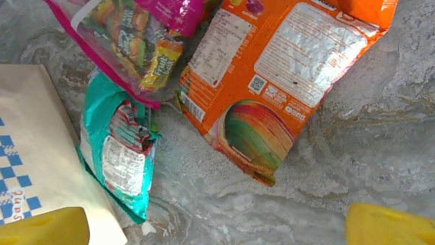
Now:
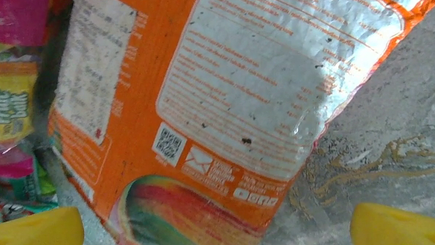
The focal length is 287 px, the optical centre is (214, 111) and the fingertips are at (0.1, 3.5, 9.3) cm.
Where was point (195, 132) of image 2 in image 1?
[271, 78]
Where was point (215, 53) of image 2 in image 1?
[286, 44]
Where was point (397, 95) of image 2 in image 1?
[368, 81]
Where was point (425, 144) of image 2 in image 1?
[381, 106]
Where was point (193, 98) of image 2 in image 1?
[273, 63]
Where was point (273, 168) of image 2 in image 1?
[305, 98]
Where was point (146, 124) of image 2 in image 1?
[247, 75]
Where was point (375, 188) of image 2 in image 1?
[355, 131]
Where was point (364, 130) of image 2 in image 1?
[351, 98]
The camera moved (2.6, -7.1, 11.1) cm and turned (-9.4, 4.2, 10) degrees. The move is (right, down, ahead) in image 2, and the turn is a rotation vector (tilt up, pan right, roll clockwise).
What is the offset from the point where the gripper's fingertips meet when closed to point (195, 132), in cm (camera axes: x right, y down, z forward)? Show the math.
In image 1: (271, 78)
Lens distortion: small
Corrected for the turn = (271, 78) rotated by (9.4, -4.2, -10) degrees = (240, 22)
Shift in y = 22 - 132 = -110 px
Pixels from centre = 22 - 111 = -89 px
Depth = (focal length * move down - pixels from centre * move ahead) / shift = (287 * (-7.1) - (-89) * 11.1) / (-110) = (-2037.7 - (-987.9)) / (-110) = -1049.8 / (-110) = 9.5 cm
Right of the camera = (x - centre x) * depth / focal length = (195 - 214) * 9.5 / 287 = -0.6 cm
Down from the camera = (y - centre y) * depth / focal length = (132 - 111) * 9.5 / 287 = 0.7 cm
Offset = (right, down, depth) - fingertips = (-0.6, 0.7, 9.5) - (0.1, 3.5, 9.3) = (-0.7, -2.8, 0.2) cm
Between the fingers? no
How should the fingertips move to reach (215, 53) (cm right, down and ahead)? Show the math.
In image 1: (286, 44)
Lens distortion: small
Corrected for the turn = (286, 44) rotated by (9.4, -4.2, -10) degrees = (250, -17)
Shift in y = -17 - 53 = -70 px
Pixels from centre = -17 - 111 = -128 px
Depth = (focal length * move down - pixels from centre * move ahead) / shift = (287 * (-7.1) - (-128) * 11.1) / (-70) = (-2037.7 - (-1420.8)) / (-70) = -616.9 / (-70) = 8.8 cm
Right of the camera = (x - centre x) * depth / focal length = (215 - 214) * 8.8 / 287 = 0.0 cm
Down from the camera = (y - centre y) * depth / focal length = (53 - 111) * 8.8 / 287 = -1.8 cm
Offset = (right, down, depth) - fingertips = (0.0, -1.8, 8.8) - (0.1, 3.5, 9.3) = (-0.1, -5.3, -0.5) cm
Between the fingers? no
